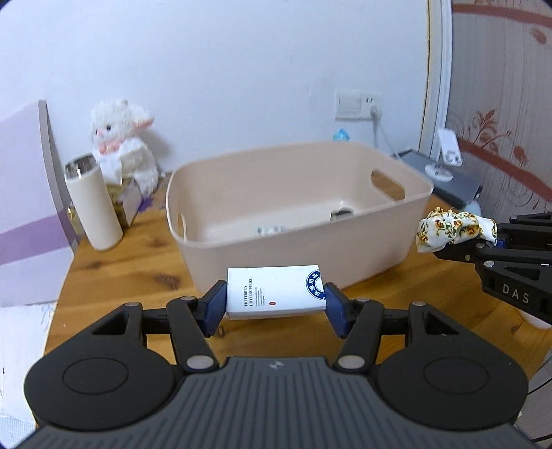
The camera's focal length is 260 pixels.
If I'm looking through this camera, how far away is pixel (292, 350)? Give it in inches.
9.2 inches
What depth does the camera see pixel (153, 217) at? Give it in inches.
17.5 inches
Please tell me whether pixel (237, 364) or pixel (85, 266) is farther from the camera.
pixel (85, 266)
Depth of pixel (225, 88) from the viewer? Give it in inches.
21.9 inches
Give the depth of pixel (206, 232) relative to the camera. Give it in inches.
15.2 inches
